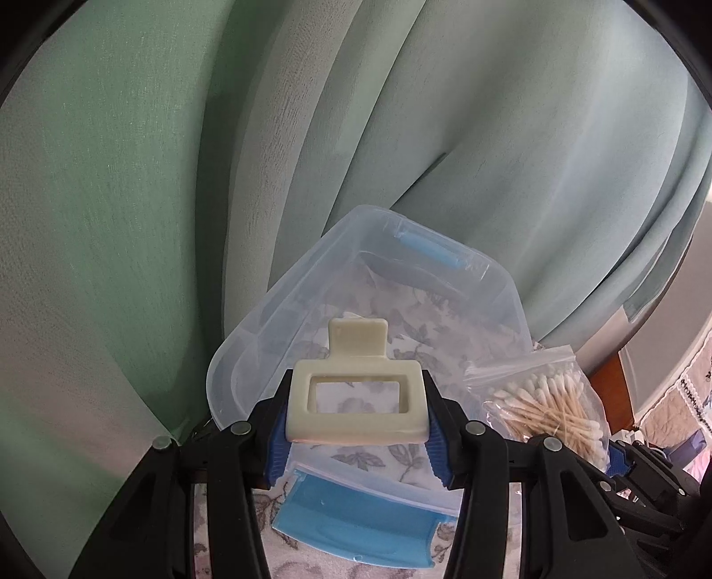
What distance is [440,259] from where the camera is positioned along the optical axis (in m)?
0.33

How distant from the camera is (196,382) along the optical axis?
0.39 metres

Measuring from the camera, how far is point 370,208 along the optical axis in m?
0.30

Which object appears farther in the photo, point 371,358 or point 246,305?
point 246,305

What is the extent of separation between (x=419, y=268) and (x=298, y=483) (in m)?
0.29

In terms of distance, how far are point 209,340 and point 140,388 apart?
136 mm

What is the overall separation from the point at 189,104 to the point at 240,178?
0.08 m

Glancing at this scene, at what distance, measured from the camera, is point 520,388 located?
0.368ft

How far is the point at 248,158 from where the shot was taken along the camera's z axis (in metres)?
0.16

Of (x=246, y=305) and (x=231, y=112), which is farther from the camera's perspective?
(x=246, y=305)

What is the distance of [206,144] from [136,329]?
0.633ft

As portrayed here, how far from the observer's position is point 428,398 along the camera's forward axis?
92 millimetres

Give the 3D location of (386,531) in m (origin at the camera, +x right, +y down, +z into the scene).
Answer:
(0.017, 0.117, 0.105)

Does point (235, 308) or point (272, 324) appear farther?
point (235, 308)

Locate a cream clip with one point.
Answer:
[356,397]

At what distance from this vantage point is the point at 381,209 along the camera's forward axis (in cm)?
31.5

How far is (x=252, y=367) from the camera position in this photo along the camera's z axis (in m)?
0.14

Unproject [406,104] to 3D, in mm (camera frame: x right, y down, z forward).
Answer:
(62, -236, 252)
